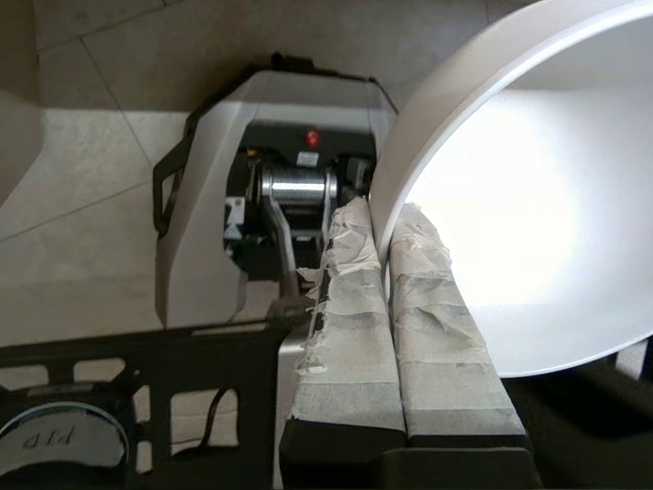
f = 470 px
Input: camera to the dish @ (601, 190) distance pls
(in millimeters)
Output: 140 mm.
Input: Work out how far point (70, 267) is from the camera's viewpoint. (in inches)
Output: 45.7 in.
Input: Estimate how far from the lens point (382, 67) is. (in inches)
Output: 44.7 in.
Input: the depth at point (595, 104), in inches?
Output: 4.9 in.
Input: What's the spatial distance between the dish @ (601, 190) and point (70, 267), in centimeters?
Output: 124.3 cm.
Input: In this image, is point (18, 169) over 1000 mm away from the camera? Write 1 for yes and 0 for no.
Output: 0
